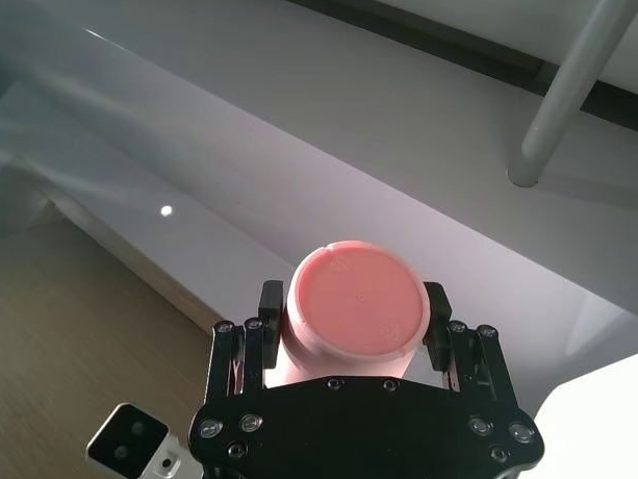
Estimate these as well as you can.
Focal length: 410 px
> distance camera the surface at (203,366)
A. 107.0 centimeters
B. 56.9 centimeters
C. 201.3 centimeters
A. 107.0 centimeters
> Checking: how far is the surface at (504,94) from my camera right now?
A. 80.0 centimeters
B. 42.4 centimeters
A. 80.0 centimeters
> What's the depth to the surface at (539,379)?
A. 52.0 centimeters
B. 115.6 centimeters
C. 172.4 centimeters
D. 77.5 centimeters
D. 77.5 centimeters
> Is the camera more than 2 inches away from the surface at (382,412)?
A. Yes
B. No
A. Yes
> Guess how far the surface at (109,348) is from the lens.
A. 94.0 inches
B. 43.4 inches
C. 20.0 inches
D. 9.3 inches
B. 43.4 inches
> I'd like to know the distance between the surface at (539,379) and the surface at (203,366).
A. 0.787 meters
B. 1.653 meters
A. 0.787 meters
